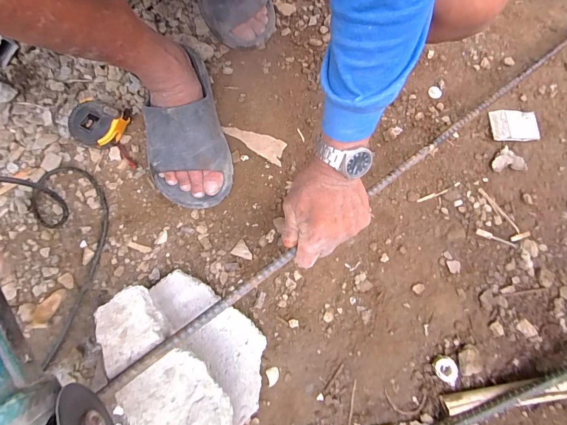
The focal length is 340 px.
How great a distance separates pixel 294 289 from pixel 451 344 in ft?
0.693

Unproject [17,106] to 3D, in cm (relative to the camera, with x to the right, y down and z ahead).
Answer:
(-42.9, -17.4, 54.1)

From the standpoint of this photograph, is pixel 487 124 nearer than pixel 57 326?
No

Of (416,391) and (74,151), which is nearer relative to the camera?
(416,391)

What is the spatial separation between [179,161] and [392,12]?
332mm

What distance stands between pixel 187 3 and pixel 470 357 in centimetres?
71.1

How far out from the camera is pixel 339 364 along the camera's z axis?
441 mm

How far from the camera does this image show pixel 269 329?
0.461 metres

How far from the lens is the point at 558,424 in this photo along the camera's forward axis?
428mm

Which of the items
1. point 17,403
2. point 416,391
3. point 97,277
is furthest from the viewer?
point 97,277

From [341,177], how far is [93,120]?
1.259 feet

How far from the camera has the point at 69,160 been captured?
0.529 meters

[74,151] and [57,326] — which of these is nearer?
[57,326]

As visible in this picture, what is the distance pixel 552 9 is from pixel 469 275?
1.789 feet

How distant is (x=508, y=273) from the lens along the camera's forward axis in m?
0.464

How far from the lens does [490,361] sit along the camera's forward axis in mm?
443

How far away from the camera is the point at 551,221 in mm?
484

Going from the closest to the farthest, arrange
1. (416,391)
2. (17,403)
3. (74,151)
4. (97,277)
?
(17,403)
(416,391)
(97,277)
(74,151)

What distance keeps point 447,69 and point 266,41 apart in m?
0.319

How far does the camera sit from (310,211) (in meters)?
0.368

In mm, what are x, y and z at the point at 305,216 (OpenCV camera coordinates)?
(25, 3, 370)

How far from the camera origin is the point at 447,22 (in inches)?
11.90

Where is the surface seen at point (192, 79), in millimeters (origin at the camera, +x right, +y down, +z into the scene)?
(-129, -191, 466)
